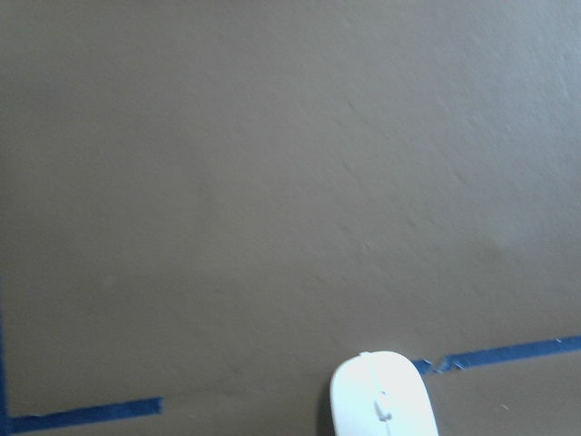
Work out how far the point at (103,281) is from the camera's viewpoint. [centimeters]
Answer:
24.6 cm
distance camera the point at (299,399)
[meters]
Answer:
0.254 m
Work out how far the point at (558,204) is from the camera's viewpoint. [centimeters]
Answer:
27.3 cm
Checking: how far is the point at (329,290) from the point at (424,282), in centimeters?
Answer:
6.0 cm
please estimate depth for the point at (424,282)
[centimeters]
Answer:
26.3 cm
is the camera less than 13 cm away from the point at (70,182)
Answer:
Nope
